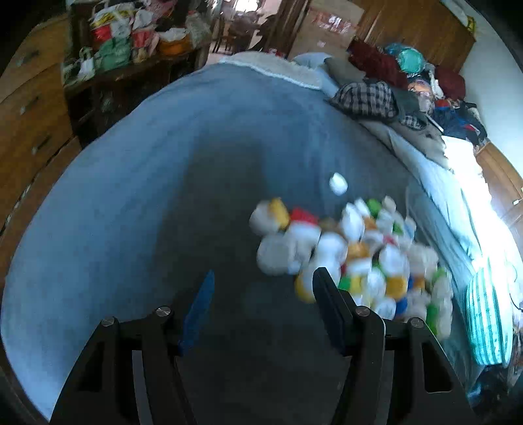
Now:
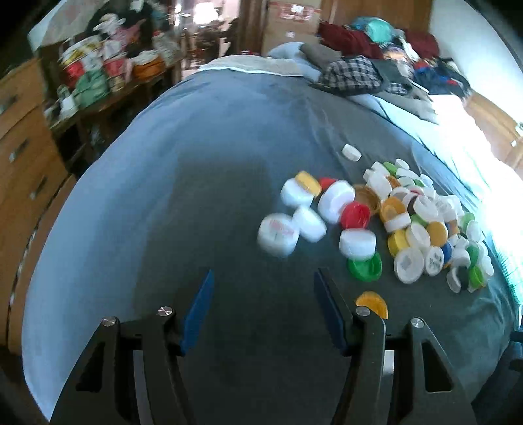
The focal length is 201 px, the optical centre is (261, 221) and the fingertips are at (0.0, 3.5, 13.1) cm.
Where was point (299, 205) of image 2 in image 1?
[265, 233]
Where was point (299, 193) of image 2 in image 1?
[266, 221]
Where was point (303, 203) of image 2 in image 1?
[269, 231]
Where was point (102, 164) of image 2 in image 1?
[104, 143]
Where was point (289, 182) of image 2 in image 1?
[260, 206]
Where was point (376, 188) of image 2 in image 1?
[347, 230]
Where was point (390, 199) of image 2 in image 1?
[359, 244]
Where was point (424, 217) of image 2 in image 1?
[387, 268]
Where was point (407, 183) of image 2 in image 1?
[384, 228]
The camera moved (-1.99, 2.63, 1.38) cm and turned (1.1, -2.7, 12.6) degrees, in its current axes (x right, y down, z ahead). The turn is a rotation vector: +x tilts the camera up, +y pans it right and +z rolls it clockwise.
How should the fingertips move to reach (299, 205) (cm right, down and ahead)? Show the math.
Same point in image 1: (265, 233)
Lens distortion: small
Without the rotation = (265, 233) rotated by (-1.1, 2.7, -12.6) degrees = (277, 235)
Shift in y = 235 - 205 = 30 px
Pixels from centre = 235 - 221 = 14 px
Depth = (focal length · move down - pixels from centre · move ahead) / shift = (201 · 2.63 - 14 · 1.38) / 30 = (528.63 - 19.32) / 30 = 509.31 / 30 = 17.0 cm
Right of the camera = (x - centre x) · depth / focal length = (299 - 261) · 17.0 / 201 = 3.2 cm
Down from the camera = (y - centre y) · depth / focal length = (205 - 221) · 17.0 / 201 = -1.4 cm
Offset = (right, down, depth) - fingertips = (3.2, -1.4, 17.0) - (0.0, 3.5, 13.1) = (3.2, -4.9, 3.9) cm
Between the fingers? no
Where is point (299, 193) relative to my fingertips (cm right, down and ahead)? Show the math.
Same point in image 1: (266, 221)
Lens distortion: small
Without the rotation = (266, 221) rotated by (-1.1, 2.7, -12.6) degrees = (276, 223)
Shift in y = 223 - 193 = 30 px
Pixels from centre = 223 - 221 = 2 px
Depth = (focal length · move down - pixels from centre · move ahead) / shift = (201 · 2.63 - 2 · 1.38) / 30 = (528.63 - 2.76) / 30 = 525.87 / 30 = 17.5 cm
Right of the camera = (x - centre x) · depth / focal length = (299 - 261) · 17.5 / 201 = 3.3 cm
Down from the camera = (y - centre y) · depth / focal length = (193 - 221) · 17.5 / 201 = -2.4 cm
Offset = (right, down, depth) - fingertips = (3.3, -2.4, 17.5) - (0.0, 3.5, 13.1) = (3.3, -5.9, 4.4) cm
Between the fingers? no
